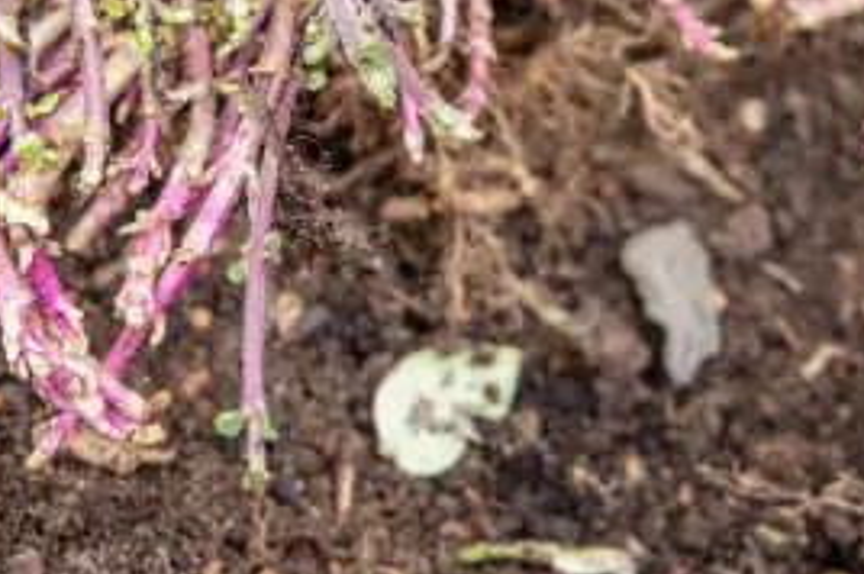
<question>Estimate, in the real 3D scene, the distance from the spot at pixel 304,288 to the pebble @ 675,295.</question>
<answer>2.9 in</answer>
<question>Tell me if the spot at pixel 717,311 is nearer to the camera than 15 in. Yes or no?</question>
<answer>no</answer>
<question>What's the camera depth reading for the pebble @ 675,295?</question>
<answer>19.7 in</answer>
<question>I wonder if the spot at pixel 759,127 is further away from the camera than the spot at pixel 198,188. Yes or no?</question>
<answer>yes</answer>
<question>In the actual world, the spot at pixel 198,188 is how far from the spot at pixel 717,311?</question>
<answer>5.4 in</answer>
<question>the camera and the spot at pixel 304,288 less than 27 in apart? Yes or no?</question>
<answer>yes</answer>
